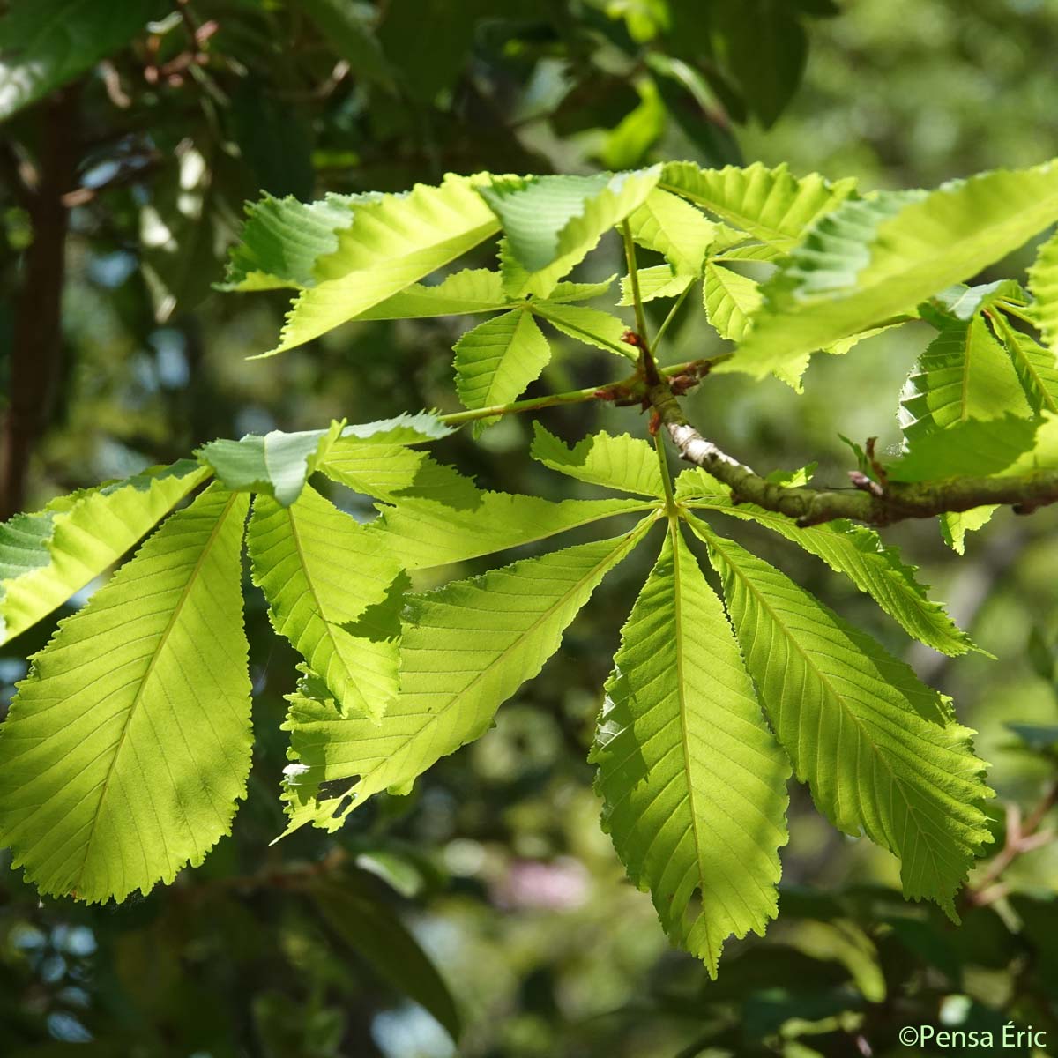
lens-to-green leaflet seen at (x=691, y=763) distance:
0.60 metres
distance between the spot at (x=94, y=647) and the green leaflet seen at (x=691, y=763):
0.20 metres
3D distance between the spot at (x=666, y=797) and the spot at (x=544, y=571):
0.09 metres
the spot at (x=659, y=224) camera distance:
0.60 metres
depth reading for the spot at (x=94, y=647):
0.57 metres
